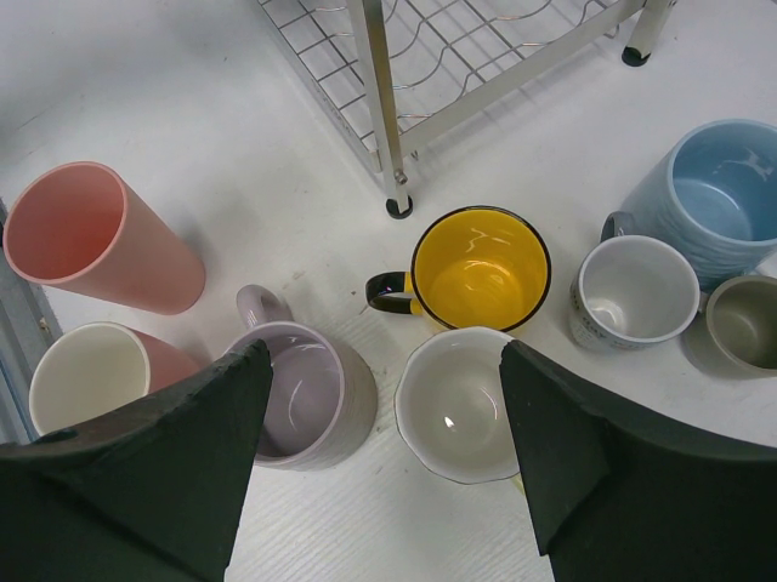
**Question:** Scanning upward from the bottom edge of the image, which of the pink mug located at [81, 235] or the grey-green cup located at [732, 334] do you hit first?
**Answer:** the grey-green cup

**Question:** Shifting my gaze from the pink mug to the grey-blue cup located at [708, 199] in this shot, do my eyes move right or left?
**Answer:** right

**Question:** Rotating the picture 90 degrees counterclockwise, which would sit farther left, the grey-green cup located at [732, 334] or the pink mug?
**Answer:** the pink mug

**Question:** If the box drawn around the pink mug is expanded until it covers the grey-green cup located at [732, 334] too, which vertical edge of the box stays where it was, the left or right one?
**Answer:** left

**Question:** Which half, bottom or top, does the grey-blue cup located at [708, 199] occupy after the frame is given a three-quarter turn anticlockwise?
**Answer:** bottom

